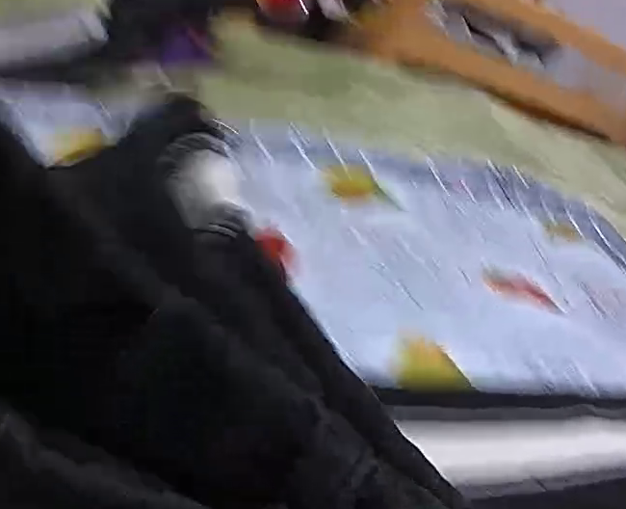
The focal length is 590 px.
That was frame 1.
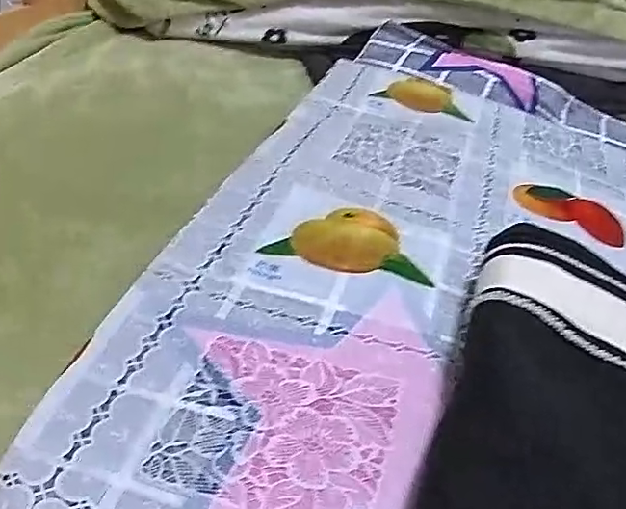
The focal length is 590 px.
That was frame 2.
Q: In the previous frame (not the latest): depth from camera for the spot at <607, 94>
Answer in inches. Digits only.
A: 56.0
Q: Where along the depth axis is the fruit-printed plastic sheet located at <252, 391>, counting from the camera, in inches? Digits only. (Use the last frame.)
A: 8.4
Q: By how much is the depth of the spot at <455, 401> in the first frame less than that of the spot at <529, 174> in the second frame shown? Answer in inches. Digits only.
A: 3.8
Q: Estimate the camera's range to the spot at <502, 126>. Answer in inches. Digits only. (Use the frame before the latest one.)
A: 41.1
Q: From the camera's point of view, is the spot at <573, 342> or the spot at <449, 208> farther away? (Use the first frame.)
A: spot at <449, 208>
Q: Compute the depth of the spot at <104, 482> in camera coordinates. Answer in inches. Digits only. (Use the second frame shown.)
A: 6.7
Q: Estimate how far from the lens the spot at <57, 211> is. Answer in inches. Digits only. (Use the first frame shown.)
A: 5.5
